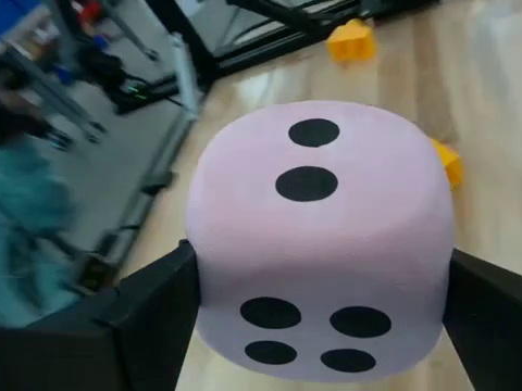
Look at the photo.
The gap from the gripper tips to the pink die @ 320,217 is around 27 millimetres.
